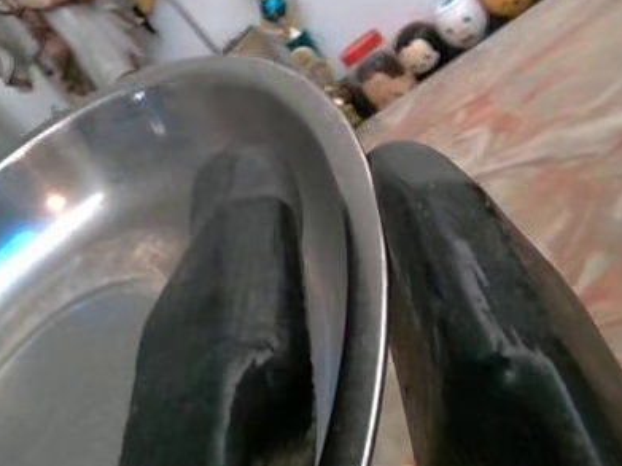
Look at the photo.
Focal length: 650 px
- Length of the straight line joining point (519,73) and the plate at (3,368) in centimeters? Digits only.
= 61.1
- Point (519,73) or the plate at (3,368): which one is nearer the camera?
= plate at (3,368)
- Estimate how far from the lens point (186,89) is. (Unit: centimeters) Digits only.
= 16.2
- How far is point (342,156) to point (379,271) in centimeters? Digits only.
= 2.8
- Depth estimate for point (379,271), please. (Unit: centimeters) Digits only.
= 7.7
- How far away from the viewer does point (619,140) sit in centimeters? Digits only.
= 46.4
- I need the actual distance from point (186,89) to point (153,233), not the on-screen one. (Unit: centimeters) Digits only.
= 4.4
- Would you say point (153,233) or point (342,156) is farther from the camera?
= point (153,233)
